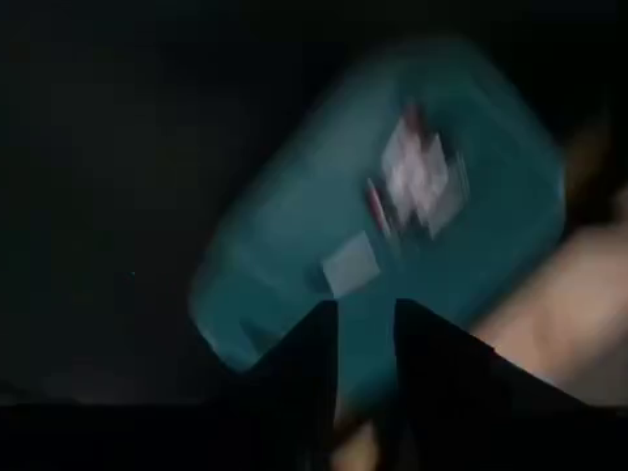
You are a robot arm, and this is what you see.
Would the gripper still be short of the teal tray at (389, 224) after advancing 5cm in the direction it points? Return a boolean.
True

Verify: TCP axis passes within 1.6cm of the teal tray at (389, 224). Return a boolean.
False

